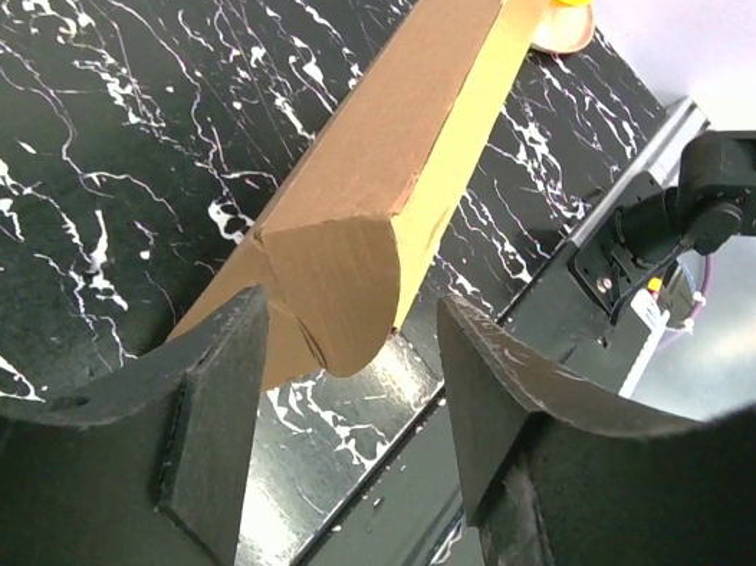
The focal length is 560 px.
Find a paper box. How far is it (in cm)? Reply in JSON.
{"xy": [339, 249], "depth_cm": 16.8}
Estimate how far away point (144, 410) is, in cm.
6.9
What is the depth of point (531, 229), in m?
0.515
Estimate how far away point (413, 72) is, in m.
0.213
